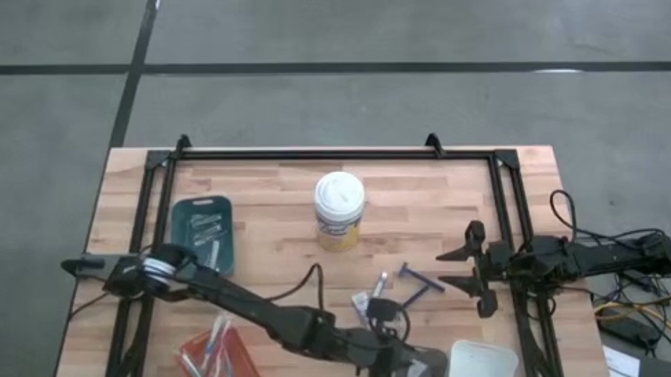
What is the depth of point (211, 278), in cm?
68.8
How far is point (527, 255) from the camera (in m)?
0.825
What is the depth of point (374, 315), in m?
0.816
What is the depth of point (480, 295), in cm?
85.1
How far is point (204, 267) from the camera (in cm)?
68.9
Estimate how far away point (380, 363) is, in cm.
72.8
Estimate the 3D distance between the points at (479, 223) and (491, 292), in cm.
14.5
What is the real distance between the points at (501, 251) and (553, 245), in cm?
8.9
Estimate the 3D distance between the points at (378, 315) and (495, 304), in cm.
21.9
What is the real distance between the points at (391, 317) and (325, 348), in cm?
14.7
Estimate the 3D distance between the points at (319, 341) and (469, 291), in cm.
34.0
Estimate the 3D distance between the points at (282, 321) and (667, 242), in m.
0.823
